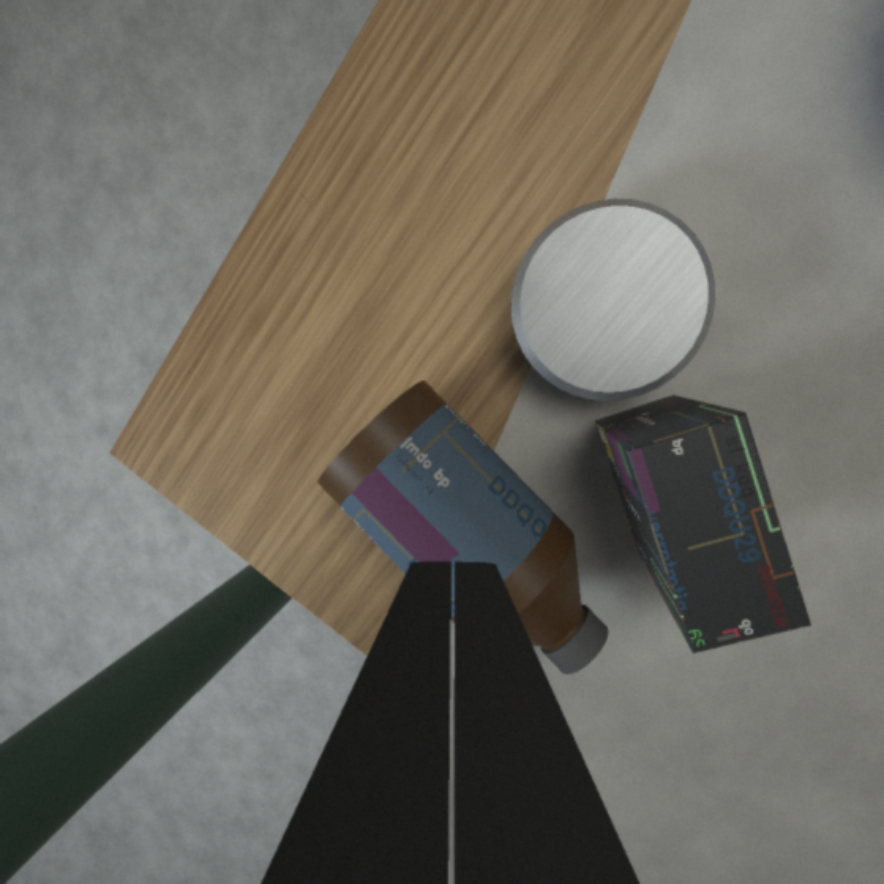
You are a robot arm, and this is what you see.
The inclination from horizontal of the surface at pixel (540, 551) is 43 degrees.
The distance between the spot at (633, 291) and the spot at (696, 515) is 10 centimetres.
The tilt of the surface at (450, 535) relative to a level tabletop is 5 degrees.
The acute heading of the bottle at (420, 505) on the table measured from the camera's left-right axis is 45 degrees.
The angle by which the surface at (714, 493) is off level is 0 degrees.
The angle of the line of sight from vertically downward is 12 degrees.
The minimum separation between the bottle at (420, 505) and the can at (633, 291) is 4 centimetres.
